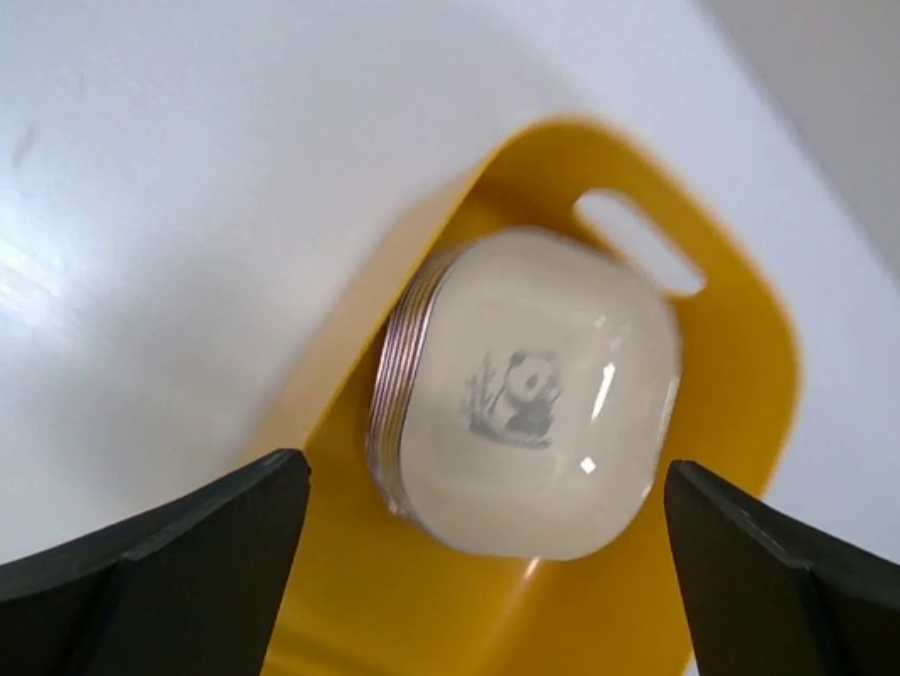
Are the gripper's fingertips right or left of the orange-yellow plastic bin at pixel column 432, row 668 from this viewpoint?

right

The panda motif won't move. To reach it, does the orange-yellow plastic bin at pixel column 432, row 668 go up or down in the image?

up

